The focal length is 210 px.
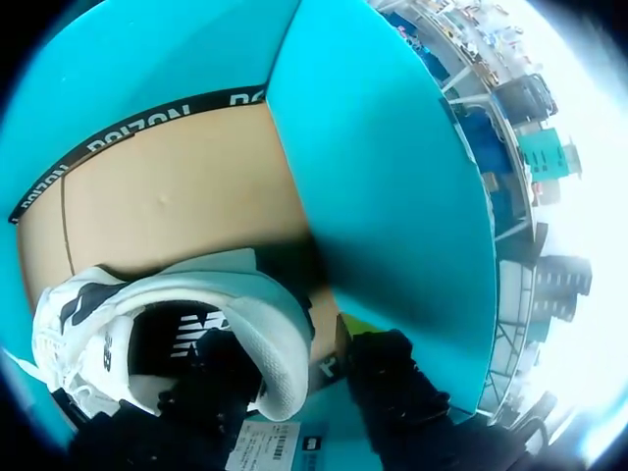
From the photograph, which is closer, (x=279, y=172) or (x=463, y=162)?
(x=463, y=162)

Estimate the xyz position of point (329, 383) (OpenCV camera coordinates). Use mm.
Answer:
(19, 128, 149)

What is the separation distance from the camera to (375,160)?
8.7 centimetres

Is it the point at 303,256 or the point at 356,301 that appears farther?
the point at 303,256

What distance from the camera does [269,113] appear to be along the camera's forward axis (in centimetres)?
17.7

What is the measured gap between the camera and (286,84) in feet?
0.424

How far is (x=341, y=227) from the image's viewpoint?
0.447 feet

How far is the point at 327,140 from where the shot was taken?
0.115m

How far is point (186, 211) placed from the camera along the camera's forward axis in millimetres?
150

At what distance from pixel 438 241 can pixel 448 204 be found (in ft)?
0.055

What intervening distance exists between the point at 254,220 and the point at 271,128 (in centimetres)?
9.2

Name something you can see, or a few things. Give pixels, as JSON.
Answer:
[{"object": "white fabric sneaker", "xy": [246, 285]}]

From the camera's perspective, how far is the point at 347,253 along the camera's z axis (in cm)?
14.1

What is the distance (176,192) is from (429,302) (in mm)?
193

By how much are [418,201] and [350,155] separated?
4.6 centimetres

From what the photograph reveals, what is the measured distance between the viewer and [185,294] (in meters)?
0.071

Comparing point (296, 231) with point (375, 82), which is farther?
point (296, 231)

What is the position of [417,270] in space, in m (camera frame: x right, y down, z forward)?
(0.051, 0.015, 0.086)
